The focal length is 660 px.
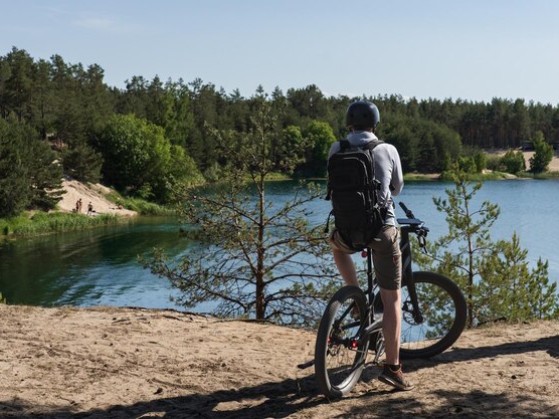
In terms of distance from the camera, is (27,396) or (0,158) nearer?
(27,396)

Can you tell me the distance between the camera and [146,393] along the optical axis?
17.6 feet

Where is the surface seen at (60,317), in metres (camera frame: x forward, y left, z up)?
(7.83, 2.60, -1.28)

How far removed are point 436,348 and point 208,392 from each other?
2141 mm

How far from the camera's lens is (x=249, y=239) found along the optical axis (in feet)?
46.8

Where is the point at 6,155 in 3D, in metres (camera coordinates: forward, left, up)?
(52.39, 21.73, 4.32)

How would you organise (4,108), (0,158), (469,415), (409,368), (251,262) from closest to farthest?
1. (469,415)
2. (409,368)
3. (251,262)
4. (0,158)
5. (4,108)

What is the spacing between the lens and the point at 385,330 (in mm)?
5126

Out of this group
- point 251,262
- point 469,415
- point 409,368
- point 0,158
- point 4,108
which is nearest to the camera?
point 469,415

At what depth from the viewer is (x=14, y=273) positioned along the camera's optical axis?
3718 cm

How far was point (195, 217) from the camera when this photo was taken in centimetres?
1449

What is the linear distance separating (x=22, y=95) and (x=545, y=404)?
258 ft

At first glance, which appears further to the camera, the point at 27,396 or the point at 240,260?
the point at 240,260

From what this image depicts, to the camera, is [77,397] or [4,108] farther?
[4,108]

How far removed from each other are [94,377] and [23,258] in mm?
38859

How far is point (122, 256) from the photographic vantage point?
138 feet

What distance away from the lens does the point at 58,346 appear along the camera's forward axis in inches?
255

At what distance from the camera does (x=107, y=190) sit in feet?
232

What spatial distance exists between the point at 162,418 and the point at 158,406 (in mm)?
230

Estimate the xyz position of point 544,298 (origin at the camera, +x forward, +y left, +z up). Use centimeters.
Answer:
(1684, -669, -226)

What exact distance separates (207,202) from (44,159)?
4871 centimetres

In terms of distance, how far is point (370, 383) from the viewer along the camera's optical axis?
18.0 feet

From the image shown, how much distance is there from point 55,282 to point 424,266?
2355 centimetres
